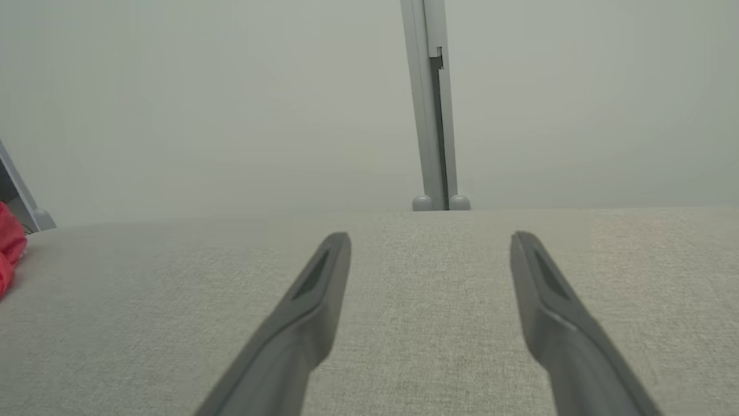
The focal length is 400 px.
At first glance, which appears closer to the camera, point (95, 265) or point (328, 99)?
point (95, 265)

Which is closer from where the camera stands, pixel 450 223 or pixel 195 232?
pixel 450 223

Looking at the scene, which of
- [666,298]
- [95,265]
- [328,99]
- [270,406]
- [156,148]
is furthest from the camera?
[156,148]

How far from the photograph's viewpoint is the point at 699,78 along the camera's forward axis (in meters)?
0.52

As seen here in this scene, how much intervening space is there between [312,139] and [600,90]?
1.637 ft

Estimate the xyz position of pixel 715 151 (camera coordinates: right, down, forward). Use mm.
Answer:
(546, -91, 556)

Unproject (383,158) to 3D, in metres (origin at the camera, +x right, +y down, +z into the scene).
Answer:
(0.027, -0.092, 0.735)

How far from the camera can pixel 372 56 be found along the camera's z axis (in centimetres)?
65.7

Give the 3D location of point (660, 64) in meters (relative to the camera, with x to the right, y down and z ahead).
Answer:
(0.429, -0.212, 0.530)

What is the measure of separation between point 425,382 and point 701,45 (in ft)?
2.05

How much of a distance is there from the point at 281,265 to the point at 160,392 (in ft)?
0.42

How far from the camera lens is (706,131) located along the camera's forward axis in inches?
21.56

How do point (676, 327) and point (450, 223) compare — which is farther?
point (450, 223)

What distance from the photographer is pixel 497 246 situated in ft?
1.05

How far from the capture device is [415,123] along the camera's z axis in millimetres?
687

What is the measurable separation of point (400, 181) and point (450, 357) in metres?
0.55

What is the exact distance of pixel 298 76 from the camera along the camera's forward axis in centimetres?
70.8

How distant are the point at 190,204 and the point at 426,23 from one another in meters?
0.62

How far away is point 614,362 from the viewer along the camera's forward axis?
0.206 ft

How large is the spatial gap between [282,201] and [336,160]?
0.16 m

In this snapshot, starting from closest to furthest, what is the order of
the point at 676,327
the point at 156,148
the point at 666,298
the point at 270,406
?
the point at 270,406, the point at 676,327, the point at 666,298, the point at 156,148

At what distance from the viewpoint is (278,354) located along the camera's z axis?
0.07 metres

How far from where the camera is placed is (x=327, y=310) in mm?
83
